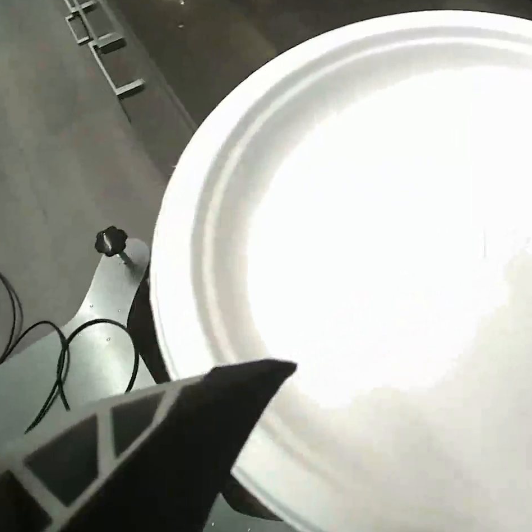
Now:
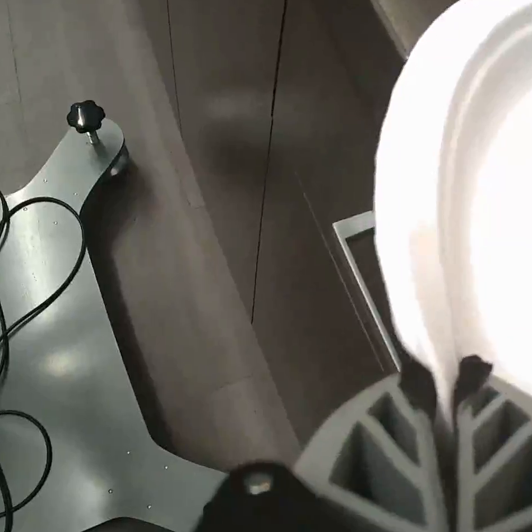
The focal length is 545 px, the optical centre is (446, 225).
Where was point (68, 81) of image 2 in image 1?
[92, 215]
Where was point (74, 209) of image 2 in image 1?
[121, 323]
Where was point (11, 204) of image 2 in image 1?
[67, 334]
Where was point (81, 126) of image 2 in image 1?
[109, 250]
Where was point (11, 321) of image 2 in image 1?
hidden
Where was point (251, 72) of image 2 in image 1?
hidden
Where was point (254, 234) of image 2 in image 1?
hidden
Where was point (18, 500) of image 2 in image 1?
out of view
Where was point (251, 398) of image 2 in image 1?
hidden
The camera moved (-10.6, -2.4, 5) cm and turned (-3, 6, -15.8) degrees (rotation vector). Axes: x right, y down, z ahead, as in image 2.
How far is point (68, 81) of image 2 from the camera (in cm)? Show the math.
Same point in image 1: (92, 215)
Lens distortion: too large to triangulate
Estimated depth ≈ 99.8 cm
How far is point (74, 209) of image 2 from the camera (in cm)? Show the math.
Same point in image 1: (121, 323)
Lens distortion: too large to triangulate
Estimated depth ≈ 83.4 cm
